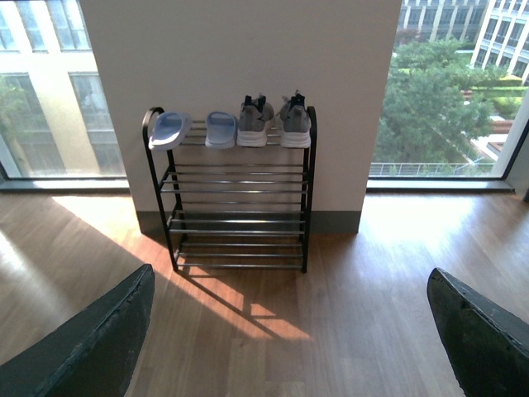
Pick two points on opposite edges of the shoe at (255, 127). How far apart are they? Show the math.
Actual span ≈ 14.1 cm
Opposite edges: (253, 146), (259, 96)
Span in the image = sqrt((259 - 253)^2 + (146 - 96)^2) = 50 px
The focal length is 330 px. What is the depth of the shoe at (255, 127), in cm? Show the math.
Distance = focal length * actual span / span in the image = 330 * 14.1 / 50 = 93.1 cm
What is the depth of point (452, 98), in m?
1.496
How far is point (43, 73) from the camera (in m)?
1.423
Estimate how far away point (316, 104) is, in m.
1.080
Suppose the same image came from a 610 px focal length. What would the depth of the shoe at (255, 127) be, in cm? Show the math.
Distance = focal length * actual span / span in the image = 610 * 14.1 / 50 = 172.0 cm
